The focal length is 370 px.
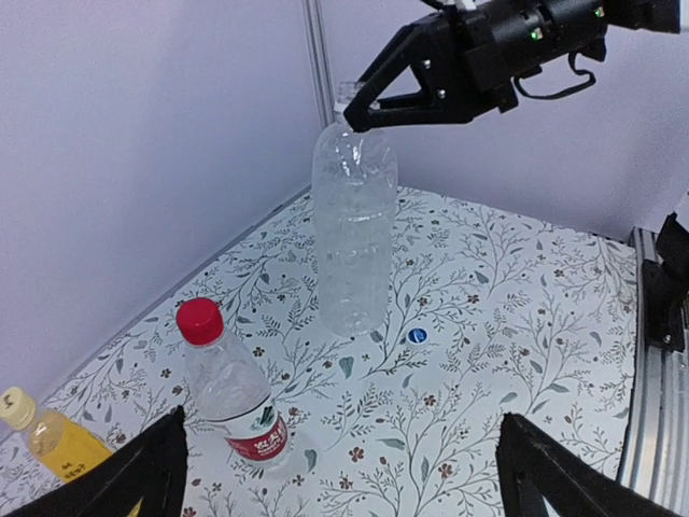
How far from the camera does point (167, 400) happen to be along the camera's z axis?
16.87 inches

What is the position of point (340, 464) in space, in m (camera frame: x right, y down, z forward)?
(0.000, 0.223, 0.345)

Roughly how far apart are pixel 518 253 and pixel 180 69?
65.4 cm

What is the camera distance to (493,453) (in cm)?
32.5

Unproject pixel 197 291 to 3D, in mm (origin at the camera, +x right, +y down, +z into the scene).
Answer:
(-248, 65, 601)

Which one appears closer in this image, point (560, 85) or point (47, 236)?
point (47, 236)

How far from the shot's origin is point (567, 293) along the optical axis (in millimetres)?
484

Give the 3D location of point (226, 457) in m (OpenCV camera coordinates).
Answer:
(-0.130, 0.231, 0.361)

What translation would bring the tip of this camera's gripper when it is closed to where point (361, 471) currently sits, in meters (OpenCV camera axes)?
(0.021, 0.174, 0.243)

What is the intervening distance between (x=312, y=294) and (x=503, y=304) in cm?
28.6

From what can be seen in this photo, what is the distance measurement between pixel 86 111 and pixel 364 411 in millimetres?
559

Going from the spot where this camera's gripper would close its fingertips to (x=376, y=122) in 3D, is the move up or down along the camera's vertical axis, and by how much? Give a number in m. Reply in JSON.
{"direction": "up", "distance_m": 0.137}

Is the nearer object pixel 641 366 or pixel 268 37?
pixel 641 366

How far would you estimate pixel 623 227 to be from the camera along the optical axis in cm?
60.1

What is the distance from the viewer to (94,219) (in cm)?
48.1

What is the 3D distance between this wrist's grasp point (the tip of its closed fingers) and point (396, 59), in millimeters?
201

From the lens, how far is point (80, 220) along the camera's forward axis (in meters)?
0.46

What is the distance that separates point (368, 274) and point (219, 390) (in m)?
0.14

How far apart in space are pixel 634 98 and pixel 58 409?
3.546 ft

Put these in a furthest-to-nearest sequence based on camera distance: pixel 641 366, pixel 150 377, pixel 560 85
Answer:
pixel 560 85, pixel 150 377, pixel 641 366

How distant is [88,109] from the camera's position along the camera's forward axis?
0.42 metres

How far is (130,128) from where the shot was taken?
0.49 m

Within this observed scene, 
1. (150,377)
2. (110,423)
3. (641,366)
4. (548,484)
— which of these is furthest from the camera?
(150,377)

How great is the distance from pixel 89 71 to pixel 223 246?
42.4cm

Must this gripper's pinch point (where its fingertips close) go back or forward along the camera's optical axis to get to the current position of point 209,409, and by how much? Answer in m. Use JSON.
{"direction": "forward", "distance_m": 0.170}

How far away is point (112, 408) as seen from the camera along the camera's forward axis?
418 mm

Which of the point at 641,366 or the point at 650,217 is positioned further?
the point at 650,217
